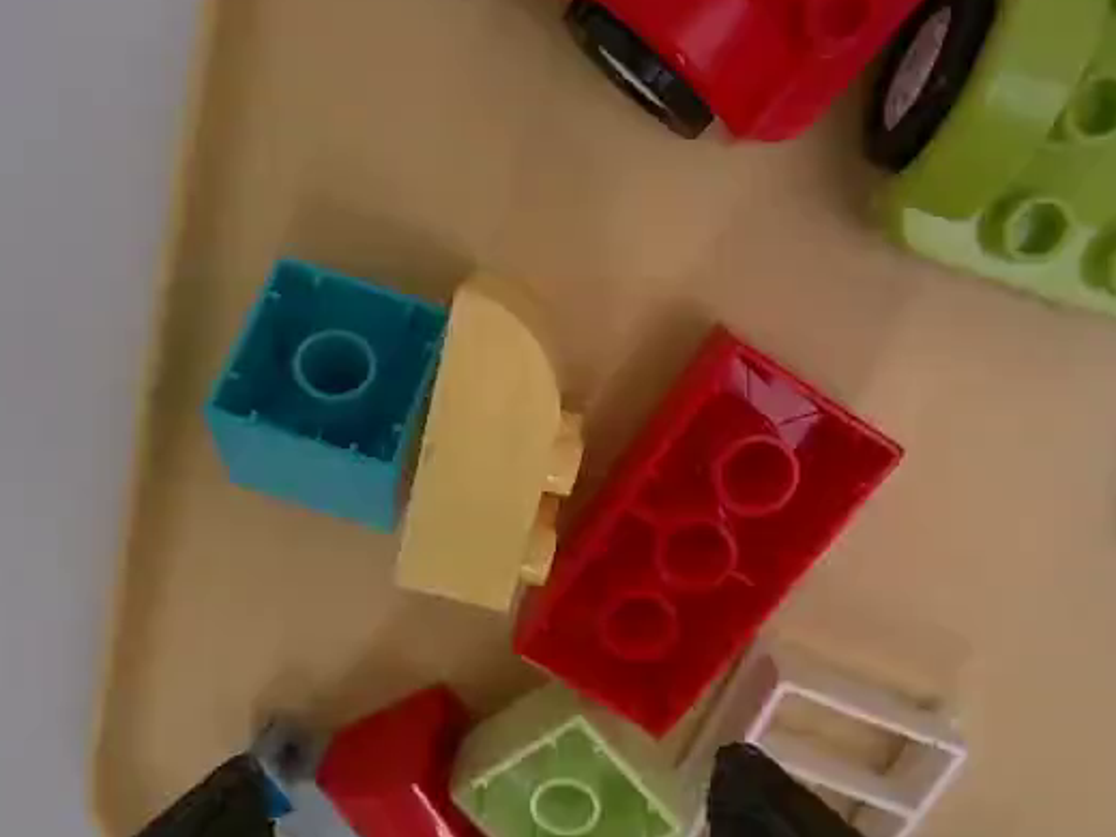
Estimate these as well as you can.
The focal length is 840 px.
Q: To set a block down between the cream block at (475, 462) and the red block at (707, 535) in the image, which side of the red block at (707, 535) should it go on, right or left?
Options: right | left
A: left
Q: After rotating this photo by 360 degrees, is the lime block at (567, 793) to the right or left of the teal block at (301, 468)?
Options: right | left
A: right
